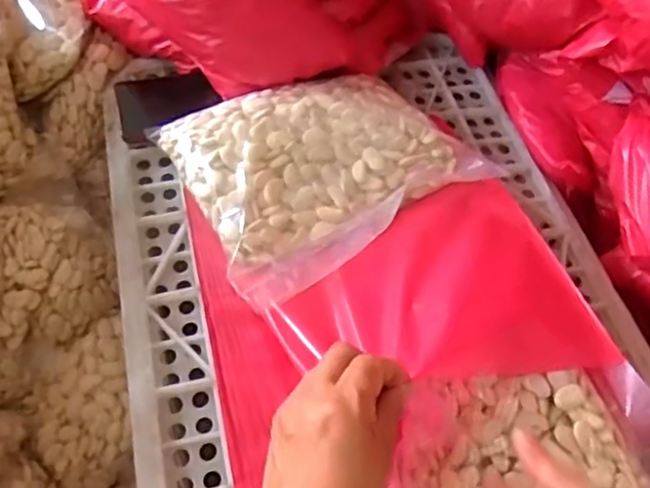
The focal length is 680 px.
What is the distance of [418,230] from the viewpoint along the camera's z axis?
55.4 centimetres

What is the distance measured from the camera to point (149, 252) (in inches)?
22.99

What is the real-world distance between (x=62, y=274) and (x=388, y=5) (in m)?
0.42

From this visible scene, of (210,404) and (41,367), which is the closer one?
(210,404)

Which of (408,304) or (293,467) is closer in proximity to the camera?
(293,467)

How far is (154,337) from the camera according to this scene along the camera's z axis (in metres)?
0.53

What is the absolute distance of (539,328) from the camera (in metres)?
0.49

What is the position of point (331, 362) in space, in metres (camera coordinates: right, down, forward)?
(0.004, 0.067, 0.386)

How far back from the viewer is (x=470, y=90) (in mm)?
727

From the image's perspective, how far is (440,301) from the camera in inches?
19.49

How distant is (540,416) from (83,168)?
0.50 meters

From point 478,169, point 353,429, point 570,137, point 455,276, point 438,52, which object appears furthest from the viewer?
point 438,52

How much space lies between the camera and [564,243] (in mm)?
612

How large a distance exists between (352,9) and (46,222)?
0.36 m

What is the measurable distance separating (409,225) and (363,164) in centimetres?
7.1

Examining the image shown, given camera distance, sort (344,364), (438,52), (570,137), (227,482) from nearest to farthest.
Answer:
(344,364) → (227,482) → (570,137) → (438,52)

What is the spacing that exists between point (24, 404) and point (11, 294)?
10.2 cm

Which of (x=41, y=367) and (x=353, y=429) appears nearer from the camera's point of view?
(x=353, y=429)

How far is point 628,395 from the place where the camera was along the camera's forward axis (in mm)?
480

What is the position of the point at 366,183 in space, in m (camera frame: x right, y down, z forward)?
(0.036, -0.052, 0.587)

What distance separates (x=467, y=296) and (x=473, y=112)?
0.28 meters

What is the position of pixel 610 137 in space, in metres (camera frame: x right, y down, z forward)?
(0.277, -0.104, 0.660)

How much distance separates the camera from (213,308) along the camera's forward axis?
0.53m
